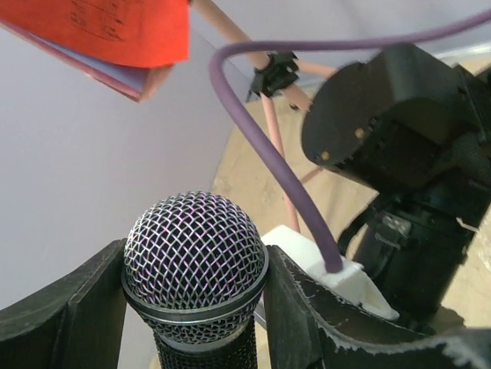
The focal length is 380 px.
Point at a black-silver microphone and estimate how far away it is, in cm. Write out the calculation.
Pixel: (195, 253)
Opposite edges: (125, 294), (260, 294)
Span in pixels = 260 - 125 = 135 px
Actual span ~ 4.4 cm
Depth = focal length * actual span / span in pixels = 380 * 4.4 / 135 = 12.4 cm
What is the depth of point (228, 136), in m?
0.894
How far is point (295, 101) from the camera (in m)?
0.491
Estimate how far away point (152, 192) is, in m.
0.774
